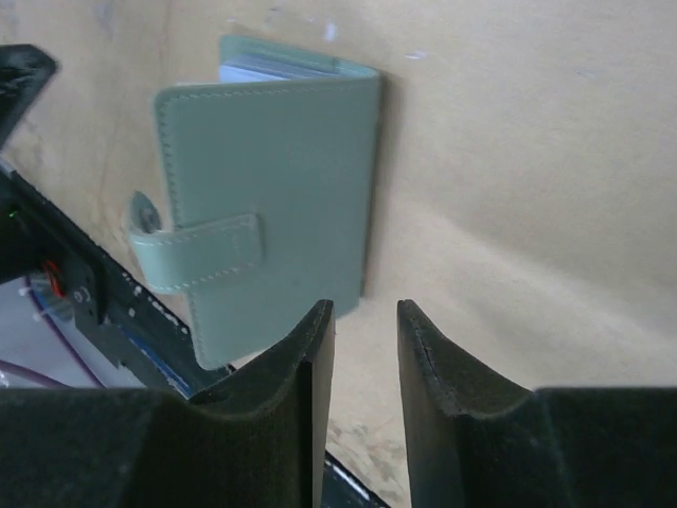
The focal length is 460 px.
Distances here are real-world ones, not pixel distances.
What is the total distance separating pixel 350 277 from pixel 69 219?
295mm

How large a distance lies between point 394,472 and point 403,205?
164mm

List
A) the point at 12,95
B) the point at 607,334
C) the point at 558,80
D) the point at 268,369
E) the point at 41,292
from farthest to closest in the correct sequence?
the point at 41,292, the point at 12,95, the point at 607,334, the point at 558,80, the point at 268,369

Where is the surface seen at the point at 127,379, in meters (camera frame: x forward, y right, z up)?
(0.435, -0.194, -0.116)

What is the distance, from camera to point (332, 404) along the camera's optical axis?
0.882 feet

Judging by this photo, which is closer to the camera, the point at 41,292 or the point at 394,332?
the point at 394,332

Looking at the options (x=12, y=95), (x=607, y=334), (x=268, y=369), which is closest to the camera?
(x=268, y=369)

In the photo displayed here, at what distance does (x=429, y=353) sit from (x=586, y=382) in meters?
0.105

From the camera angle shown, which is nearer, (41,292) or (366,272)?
(366,272)

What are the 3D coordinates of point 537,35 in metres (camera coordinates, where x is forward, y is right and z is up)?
(0.131, 0.058, 0.064)

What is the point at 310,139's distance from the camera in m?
0.158

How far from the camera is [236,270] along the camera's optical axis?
164 mm

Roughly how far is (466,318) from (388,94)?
9.3 cm

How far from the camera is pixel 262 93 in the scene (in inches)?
5.55

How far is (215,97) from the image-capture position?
0.134 meters

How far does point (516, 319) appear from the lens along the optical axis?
17.3 centimetres

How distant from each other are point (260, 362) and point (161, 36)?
0.200m

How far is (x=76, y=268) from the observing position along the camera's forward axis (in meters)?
0.388

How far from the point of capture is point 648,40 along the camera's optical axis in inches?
4.56

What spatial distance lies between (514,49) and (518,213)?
0.053 m

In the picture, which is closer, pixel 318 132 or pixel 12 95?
pixel 318 132

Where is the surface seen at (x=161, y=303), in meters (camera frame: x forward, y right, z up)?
(0.348, -0.130, -0.037)

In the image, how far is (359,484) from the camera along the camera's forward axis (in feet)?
0.939
